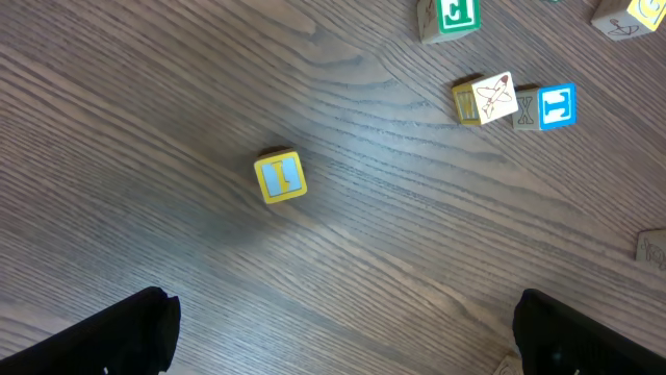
Q1. Using the camera on my hand, how far up or down is the pale wooden cube at (450, 17) from where I point in inches?
A1. Should be 3 inches up.

Q2. how much to nudge the hand left or right for the pale wooden cube at (450, 17)
Measure in inches.
A2. 3 inches to the right or so.

Q3. Is the pale wooden cube at (450, 17) still farther away than 3.1 inches along the line the tool tip is pointing? Return a boolean.
A3. True

